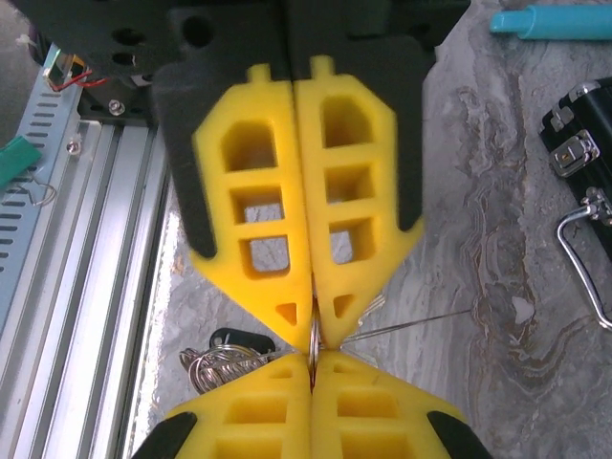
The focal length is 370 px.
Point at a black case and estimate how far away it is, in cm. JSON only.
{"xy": [577, 131], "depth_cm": 31.4}
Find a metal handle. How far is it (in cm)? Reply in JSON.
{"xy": [587, 210], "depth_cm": 30.6}
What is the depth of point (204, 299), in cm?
28.3
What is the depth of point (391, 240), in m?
0.083
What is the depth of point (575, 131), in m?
0.316
